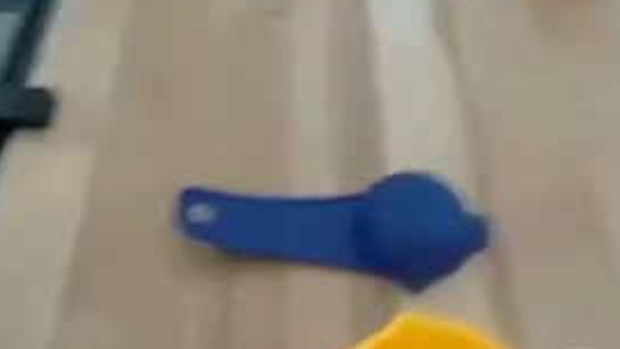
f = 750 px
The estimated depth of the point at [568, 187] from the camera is 0.34m.
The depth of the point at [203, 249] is 0.32m.
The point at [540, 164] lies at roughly 0.35m from the camera.
